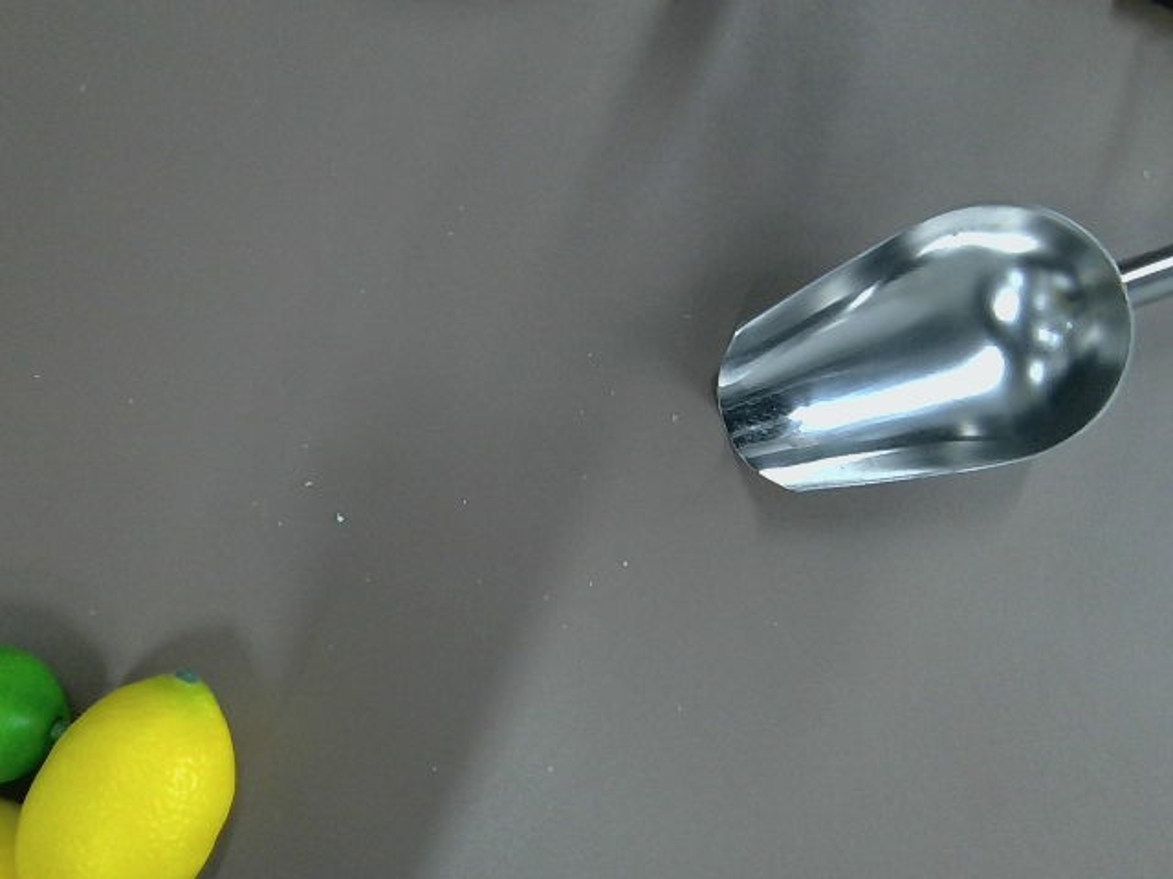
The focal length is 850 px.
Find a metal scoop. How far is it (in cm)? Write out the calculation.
Position in the image: (959, 348)
Edge pixels: (718, 380), (1132, 311)
Size in pixels = √((1132 − 718)² + (380 − 311)²) = 420 px
True size ≈ 15.5 cm
Depth = focal length × true size / size in pixels = 850 × 15.5 / 420 = 31.4 cm
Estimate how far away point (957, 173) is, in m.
0.356
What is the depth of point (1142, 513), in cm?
34.3
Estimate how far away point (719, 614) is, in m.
0.342
